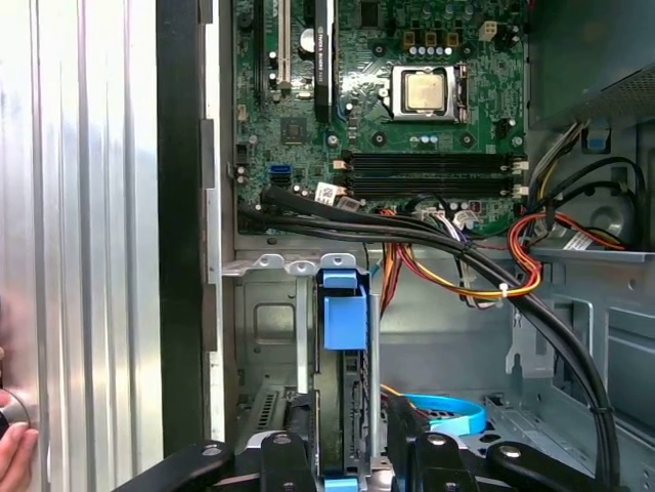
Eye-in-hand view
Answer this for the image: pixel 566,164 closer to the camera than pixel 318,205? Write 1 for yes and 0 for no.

0

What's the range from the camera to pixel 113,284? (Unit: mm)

352

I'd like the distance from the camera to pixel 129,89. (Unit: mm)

350

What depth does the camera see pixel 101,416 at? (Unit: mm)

356

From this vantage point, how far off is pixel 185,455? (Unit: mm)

95

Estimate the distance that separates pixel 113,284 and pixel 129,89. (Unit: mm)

170

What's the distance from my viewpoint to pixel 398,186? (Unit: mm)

334

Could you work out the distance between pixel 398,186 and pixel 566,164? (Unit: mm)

153

